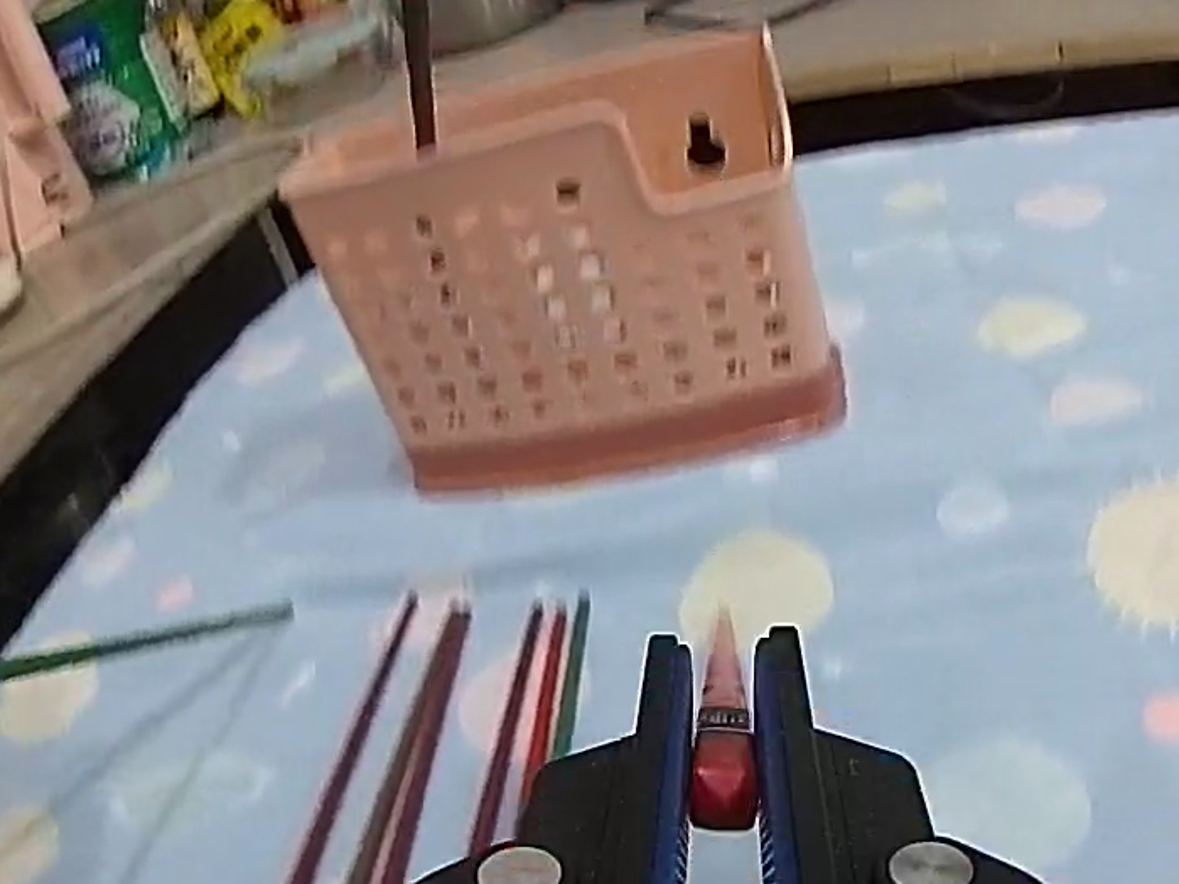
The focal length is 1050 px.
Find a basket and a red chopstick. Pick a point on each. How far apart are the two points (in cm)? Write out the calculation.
Basket: pixel (584, 287), depth: about 37.1 cm
Red chopstick: pixel (341, 773), depth: about 31.6 cm
Difference in the image plane: about 18.1 cm
Depth difference = 37.1 - 31.6 = 5.5 cm
Distance = sqrt(difference in the image plane^2 + depth difference^2) = sqrt(18.1^2 + 5.5^2) = 18.9 cm
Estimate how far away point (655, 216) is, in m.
0.356
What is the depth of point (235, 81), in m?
1.031
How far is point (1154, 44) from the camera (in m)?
0.628
